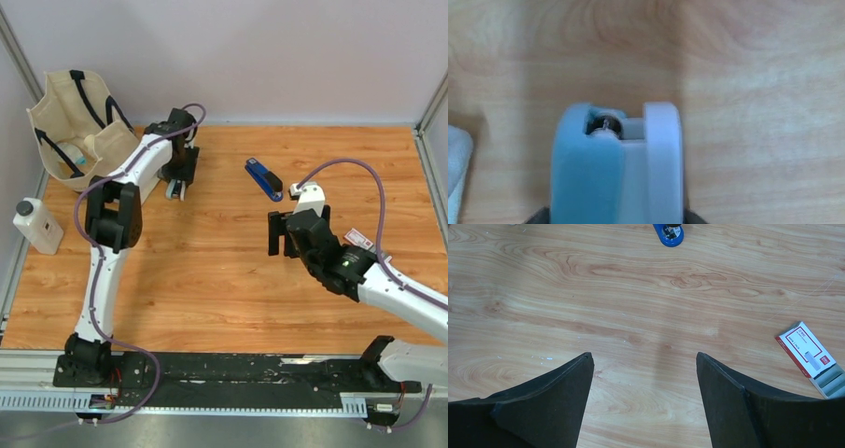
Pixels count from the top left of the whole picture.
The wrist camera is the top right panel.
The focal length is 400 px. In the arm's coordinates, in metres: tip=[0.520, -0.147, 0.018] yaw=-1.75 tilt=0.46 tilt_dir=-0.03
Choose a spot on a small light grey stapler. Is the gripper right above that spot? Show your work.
Small light grey stapler: at (614, 193)
Where the gripper would land: (616, 214)
Gap right in the image ≈ 0.001 m
Gap up in the image ≈ 0.022 m
Image right, in the arm's axes = (cos(yaw), sin(yaw)) = (cos(-1.75), sin(-1.75)) = (-0.178, -0.984)
Image up, in the arm's axes = (-sin(yaw), cos(yaw)) = (0.984, -0.178)
Move = gap right × image right + gap up × image up = 0.001 × (-0.178, -0.984) + 0.022 × (0.984, -0.178) = (0.021, -0.005) m
New position = tip + move = (0.520, -0.147) + (0.021, -0.005) = (0.541, -0.152) m
Distance to move = √(0.021² + (-0.005)²) = 0.022 m
Lined up (within 0.02 m)? 0.022 ≥ 0.02, so no
